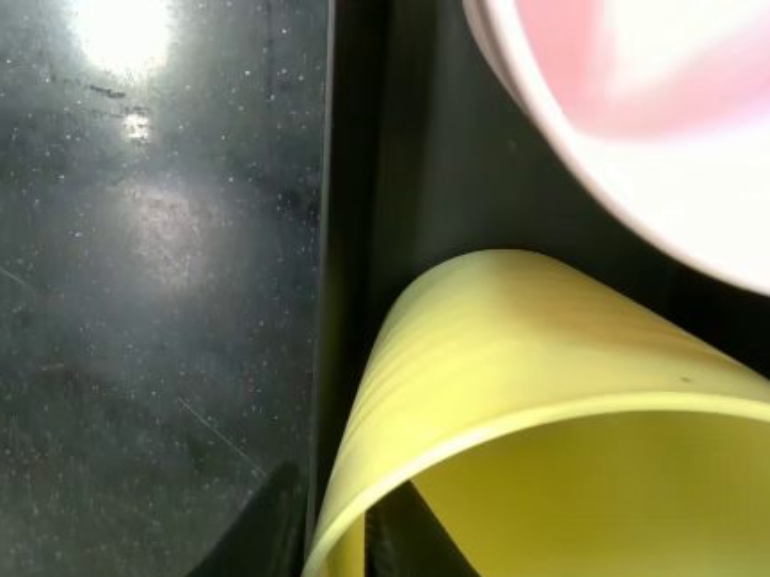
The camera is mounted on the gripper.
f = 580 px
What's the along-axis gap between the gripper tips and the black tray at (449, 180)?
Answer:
Approx. 5.9 centimetres
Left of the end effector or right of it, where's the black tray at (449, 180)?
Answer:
Right
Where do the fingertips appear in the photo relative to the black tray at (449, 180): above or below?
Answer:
Below
